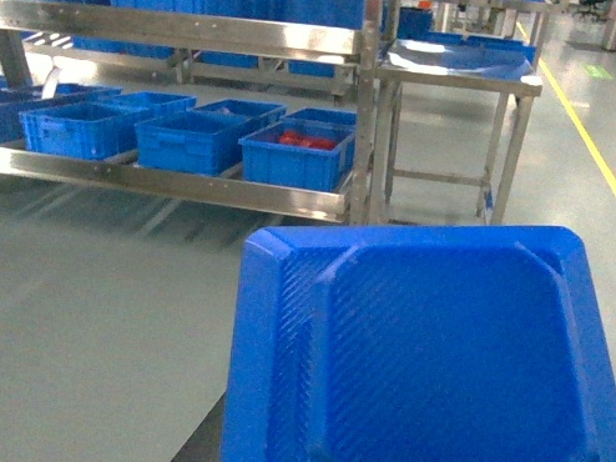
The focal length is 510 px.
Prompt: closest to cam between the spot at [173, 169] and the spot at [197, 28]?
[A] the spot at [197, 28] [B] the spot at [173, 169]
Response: [A] the spot at [197, 28]

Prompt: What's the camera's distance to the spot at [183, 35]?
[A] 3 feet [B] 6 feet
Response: [B] 6 feet

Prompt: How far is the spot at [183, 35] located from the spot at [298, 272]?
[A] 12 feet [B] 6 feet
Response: [B] 6 feet

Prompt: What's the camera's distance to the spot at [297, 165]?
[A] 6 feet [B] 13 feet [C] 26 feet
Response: [A] 6 feet

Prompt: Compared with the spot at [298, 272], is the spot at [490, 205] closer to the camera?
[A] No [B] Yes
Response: [A] No

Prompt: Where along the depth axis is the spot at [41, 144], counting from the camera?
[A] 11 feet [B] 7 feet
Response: [B] 7 feet

